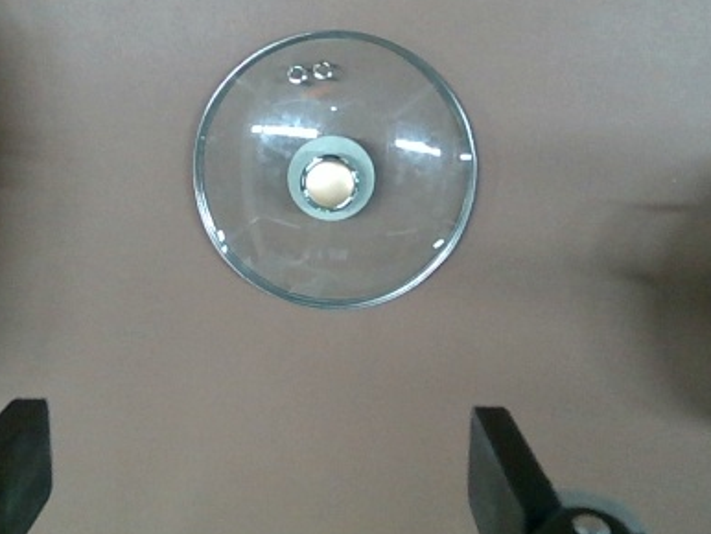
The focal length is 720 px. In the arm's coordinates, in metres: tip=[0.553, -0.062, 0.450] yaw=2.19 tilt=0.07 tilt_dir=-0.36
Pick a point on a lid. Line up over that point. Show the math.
Lid: pixel (334, 153)
Where the gripper would land: (322, 191)
Error right in the image ≈ 0.010 m
Error up in the image ≈ 0.027 m
Image right, in the arm's axes = (cos(yaw), sin(yaw)) = (cos(2.19), sin(2.19)) = (-0.580, 0.814)
Image up, in the arm's axes = (-sin(yaw), cos(yaw)) = (-0.814, -0.580)
Move = error right × image right + error up × image up = 0.010 × (-0.580, 0.814) + 0.027 × (-0.814, -0.580) = (-0.028, -0.008) m
New position = tip + move = (0.553, -0.062) + (-0.028, -0.008) = (0.525, -0.070) m
Length of the move = √((-0.028)² + (-0.008)²) = 0.029 m
Lined up to begin with (within 0.02 m)? 0.029 ≥ 0.02, so no
